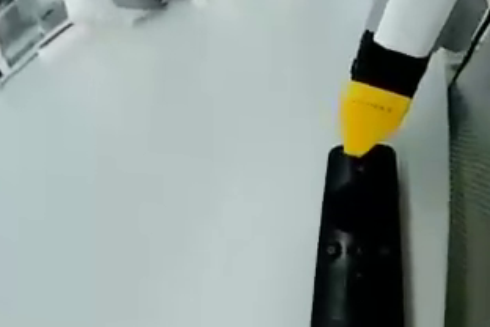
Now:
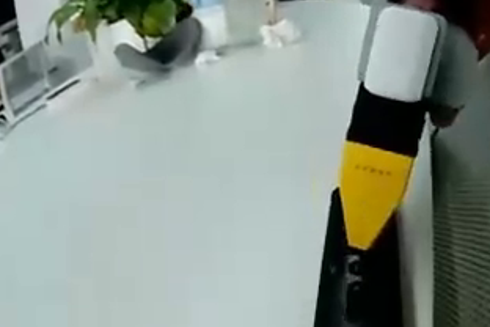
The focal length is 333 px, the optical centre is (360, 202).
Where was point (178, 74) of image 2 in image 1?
[175, 11]
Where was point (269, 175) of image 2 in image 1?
[270, 128]
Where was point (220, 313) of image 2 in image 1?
[219, 295]
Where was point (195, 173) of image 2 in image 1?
[190, 126]
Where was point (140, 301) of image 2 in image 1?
[136, 279]
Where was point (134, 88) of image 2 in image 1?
[130, 29]
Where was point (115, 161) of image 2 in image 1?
[107, 114]
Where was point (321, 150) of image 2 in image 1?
[328, 98]
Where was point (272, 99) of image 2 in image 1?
[275, 37]
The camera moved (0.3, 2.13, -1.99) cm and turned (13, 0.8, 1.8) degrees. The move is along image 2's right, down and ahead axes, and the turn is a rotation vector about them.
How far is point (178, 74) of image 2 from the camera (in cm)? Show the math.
Same point in image 1: (175, 11)
Lens distortion: too large to triangulate
Depth ≈ 46.0 cm
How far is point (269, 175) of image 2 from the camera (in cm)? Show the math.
Same point in image 1: (270, 128)
Lens distortion: small
Without the rotation = (270, 128) rotated by (-13, -0.8, -1.8) degrees = (266, 207)
Parallax in y = 207 - 175 = 32 px
Pixels from centre = 207 - 202 = 5 px
Depth = (focal length * move down - pixels from centre * move ahead) / parallax = (333 * 2.13 - 5 * (-1.99)) / 32 = (709.29 - (-9.95)) / 32 = 719.24 / 32 = 22.5 cm
